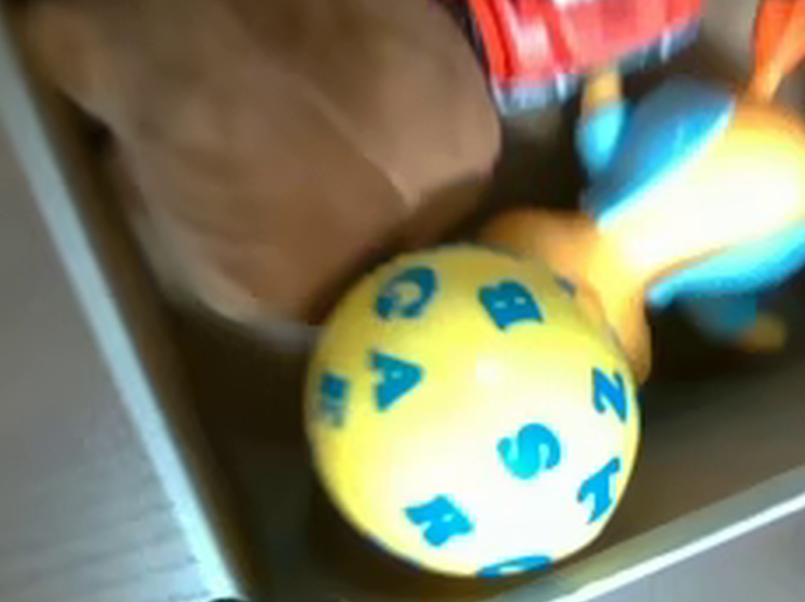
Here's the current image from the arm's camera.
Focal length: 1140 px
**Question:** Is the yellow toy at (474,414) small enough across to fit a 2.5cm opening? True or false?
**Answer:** False.

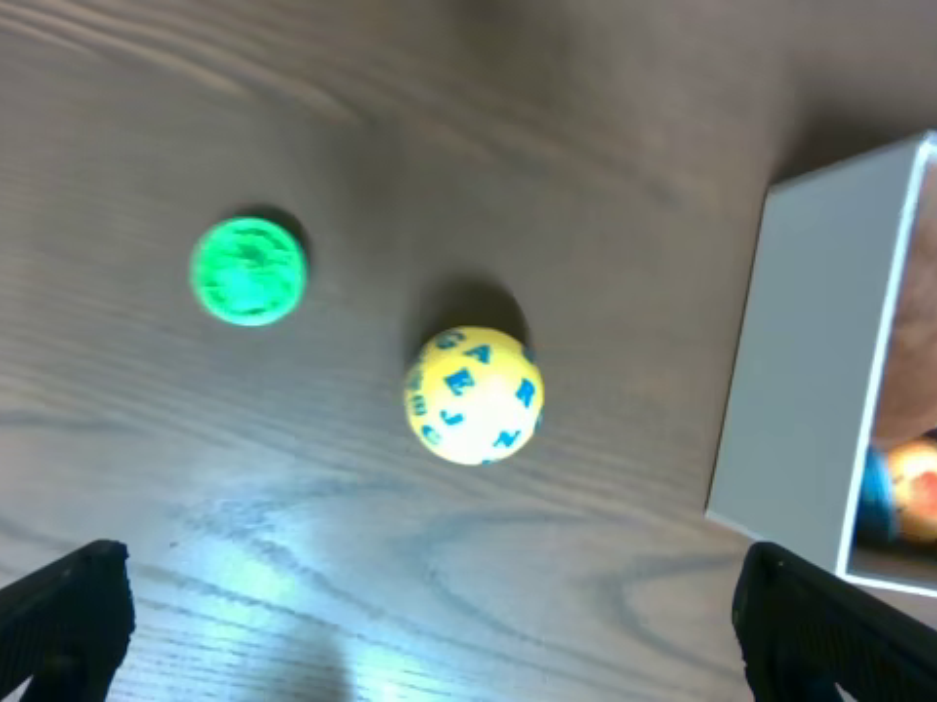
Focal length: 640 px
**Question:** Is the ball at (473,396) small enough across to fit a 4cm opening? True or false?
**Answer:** False.

